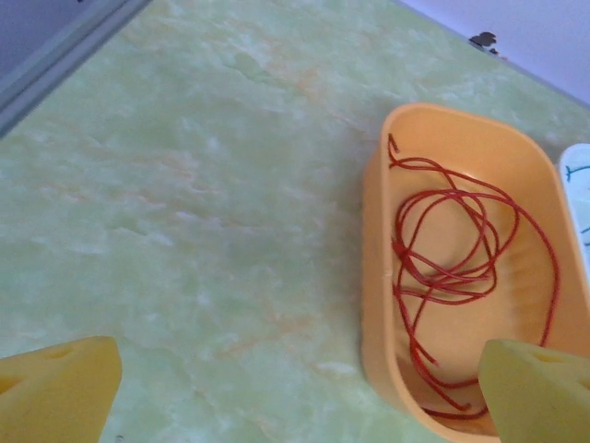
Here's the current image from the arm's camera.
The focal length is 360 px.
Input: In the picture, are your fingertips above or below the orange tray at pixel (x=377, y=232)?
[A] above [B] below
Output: [B] below
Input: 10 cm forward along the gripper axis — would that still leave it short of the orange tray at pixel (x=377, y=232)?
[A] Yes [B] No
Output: [A] Yes
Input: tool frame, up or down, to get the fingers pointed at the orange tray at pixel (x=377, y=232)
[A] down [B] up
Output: [A] down
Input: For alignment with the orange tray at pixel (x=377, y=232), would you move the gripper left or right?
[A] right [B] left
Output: [A] right
